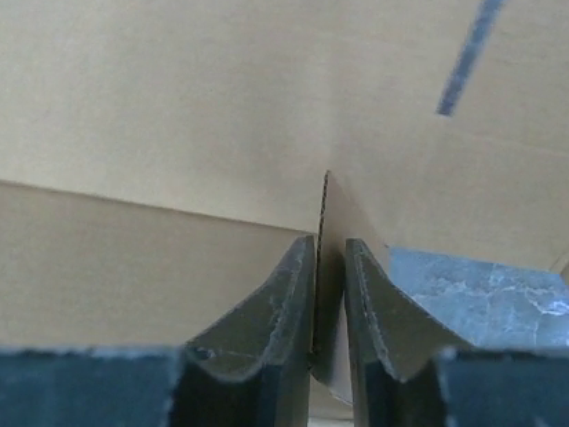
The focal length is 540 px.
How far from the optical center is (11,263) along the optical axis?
18.3 cm

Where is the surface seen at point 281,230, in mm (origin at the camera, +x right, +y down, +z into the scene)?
(-1, 6, 188)

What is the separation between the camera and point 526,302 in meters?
0.193

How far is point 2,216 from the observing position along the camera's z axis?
0.187 m

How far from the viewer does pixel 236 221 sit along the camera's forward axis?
0.189 meters

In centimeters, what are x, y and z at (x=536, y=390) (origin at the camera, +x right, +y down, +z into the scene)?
(1.5, 1.1, 3.2)

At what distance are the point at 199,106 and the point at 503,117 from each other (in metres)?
0.090

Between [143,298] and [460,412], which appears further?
[143,298]

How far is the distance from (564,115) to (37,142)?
0.162 metres

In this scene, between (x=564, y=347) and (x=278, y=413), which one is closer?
(x=278, y=413)

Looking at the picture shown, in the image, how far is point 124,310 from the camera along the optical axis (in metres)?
0.178

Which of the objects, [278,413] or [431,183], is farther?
[431,183]

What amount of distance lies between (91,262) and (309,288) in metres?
0.094

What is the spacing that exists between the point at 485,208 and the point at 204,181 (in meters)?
0.094

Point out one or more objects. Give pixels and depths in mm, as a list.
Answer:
- box [174, 24]: 141 mm

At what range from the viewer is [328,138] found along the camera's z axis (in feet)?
0.532

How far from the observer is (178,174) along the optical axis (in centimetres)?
17.6

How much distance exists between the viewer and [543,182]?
167 mm
